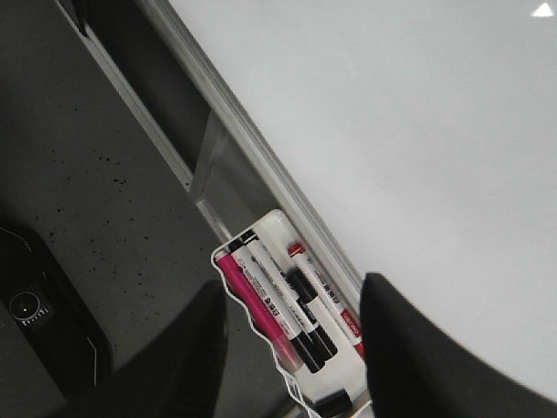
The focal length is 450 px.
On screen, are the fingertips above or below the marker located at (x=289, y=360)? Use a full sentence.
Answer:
The fingertips appear above the marker located at (x=289, y=360) in the image.
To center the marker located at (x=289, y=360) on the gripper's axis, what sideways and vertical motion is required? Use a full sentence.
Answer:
To line the gripper up with the marker located at (x=289, y=360) in its own frame, it should move 0.4 cm to the left and 22.8 cm down.
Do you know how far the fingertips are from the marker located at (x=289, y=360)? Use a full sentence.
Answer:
Measured from the fingertips, the marker located at (x=289, y=360) is 33.1 cm away.
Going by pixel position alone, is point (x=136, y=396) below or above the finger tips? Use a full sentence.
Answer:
Point (x=136, y=396) appears below the finger tips in the image.
